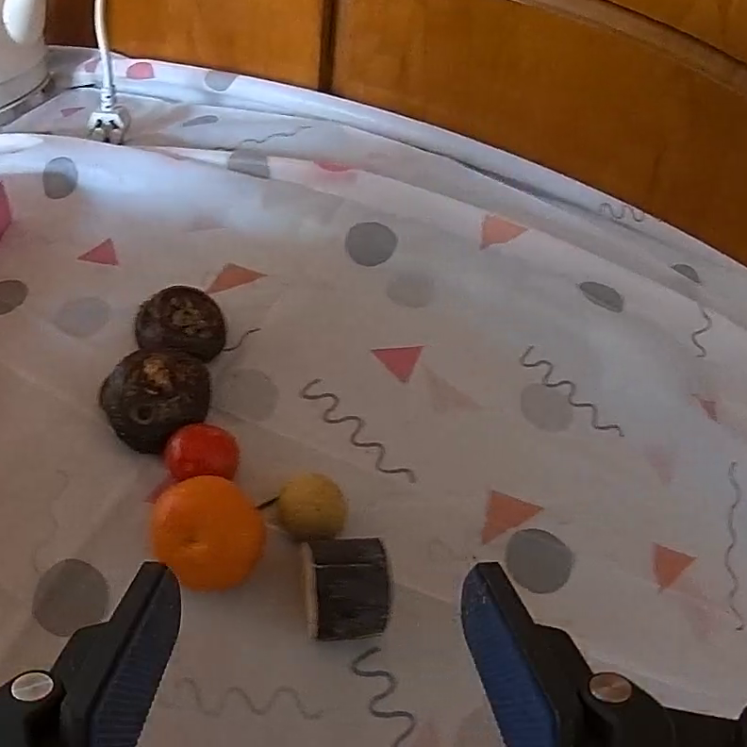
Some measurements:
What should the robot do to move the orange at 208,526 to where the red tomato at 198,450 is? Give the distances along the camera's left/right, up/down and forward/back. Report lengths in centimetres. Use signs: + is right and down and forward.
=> [-0.9, -2.5, +3.0]
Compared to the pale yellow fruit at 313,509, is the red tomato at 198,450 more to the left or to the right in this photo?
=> left
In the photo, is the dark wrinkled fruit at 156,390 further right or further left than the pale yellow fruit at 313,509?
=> left
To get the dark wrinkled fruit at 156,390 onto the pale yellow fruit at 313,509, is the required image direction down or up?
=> down
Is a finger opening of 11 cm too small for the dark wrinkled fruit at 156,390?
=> No.
